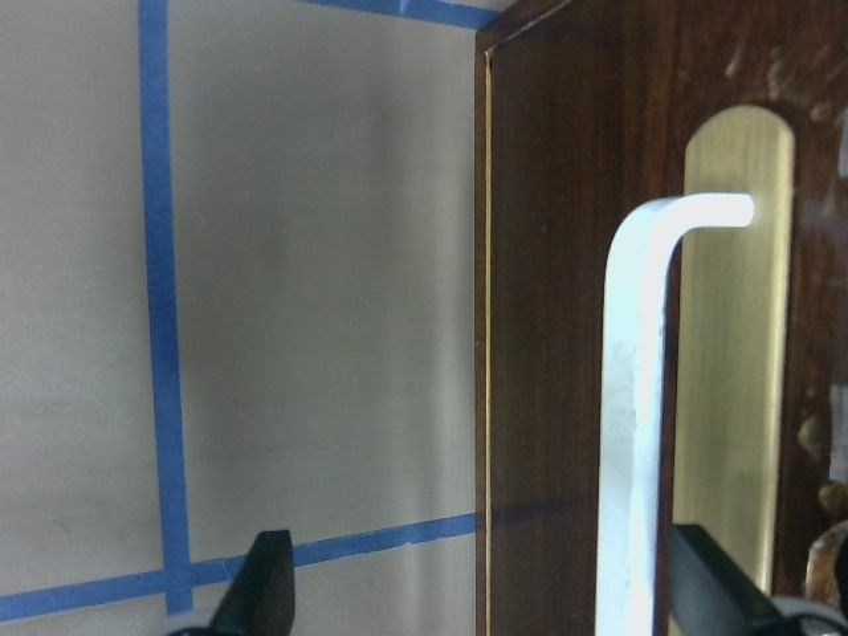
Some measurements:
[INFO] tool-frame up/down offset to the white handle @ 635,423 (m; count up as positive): 0.037
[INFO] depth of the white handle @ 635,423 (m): 0.137
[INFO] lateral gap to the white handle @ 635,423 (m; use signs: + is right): 0.034
